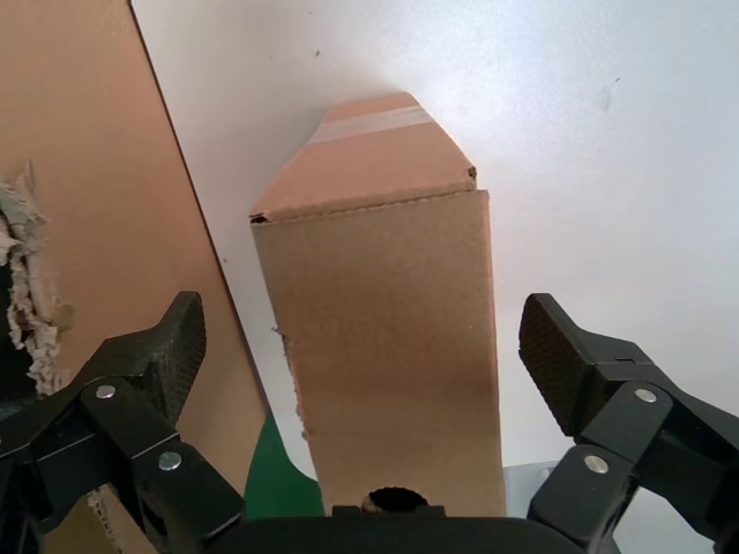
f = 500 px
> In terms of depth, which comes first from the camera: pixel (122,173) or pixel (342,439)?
pixel (342,439)
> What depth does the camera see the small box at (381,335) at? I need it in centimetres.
12.1 cm
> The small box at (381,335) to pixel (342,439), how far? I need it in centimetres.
3.5 cm
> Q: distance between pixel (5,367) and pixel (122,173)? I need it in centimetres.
29.4 cm
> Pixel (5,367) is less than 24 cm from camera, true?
no
